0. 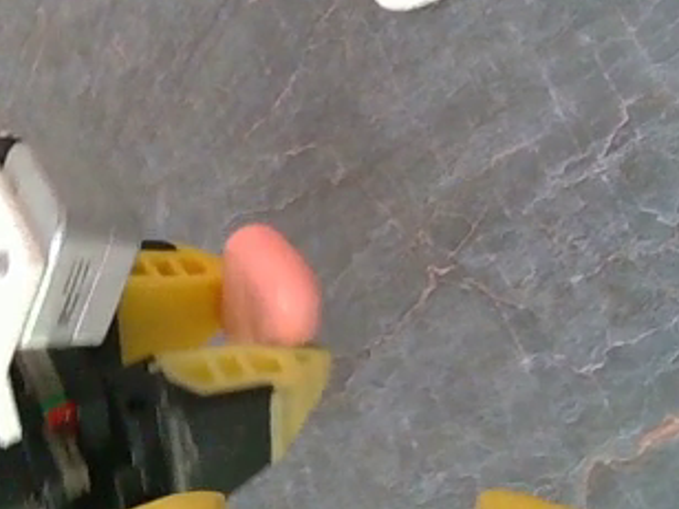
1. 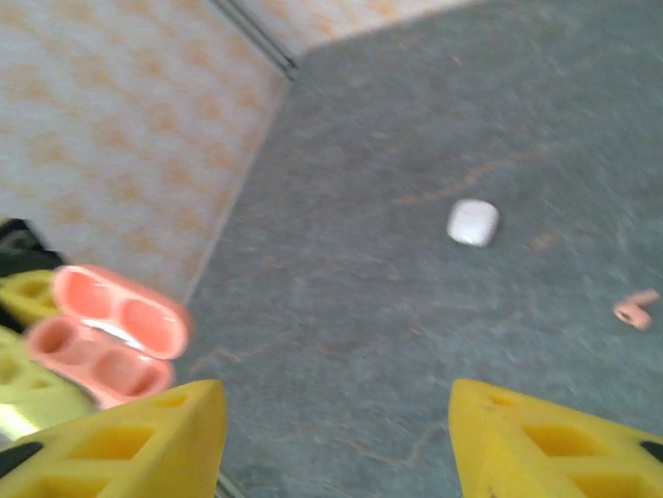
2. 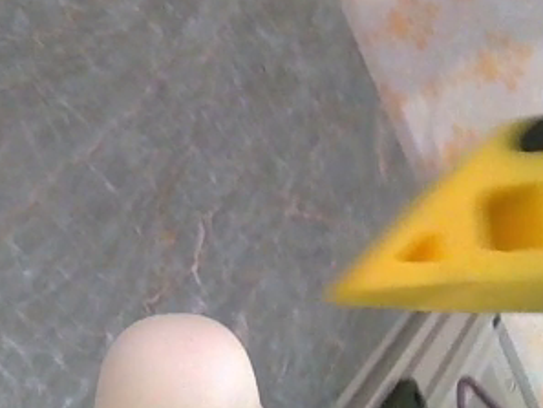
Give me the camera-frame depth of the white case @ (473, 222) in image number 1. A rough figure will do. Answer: That's 404mm.
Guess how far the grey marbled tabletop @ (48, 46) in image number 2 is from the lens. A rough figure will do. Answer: That's 392mm.
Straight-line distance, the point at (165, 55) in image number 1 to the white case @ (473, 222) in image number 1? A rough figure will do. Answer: The distance is about 625mm.
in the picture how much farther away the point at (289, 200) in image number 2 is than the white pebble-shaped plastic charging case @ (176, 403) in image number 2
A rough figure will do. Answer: Around 464mm, I think.
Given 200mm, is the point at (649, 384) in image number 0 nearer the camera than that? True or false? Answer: False.
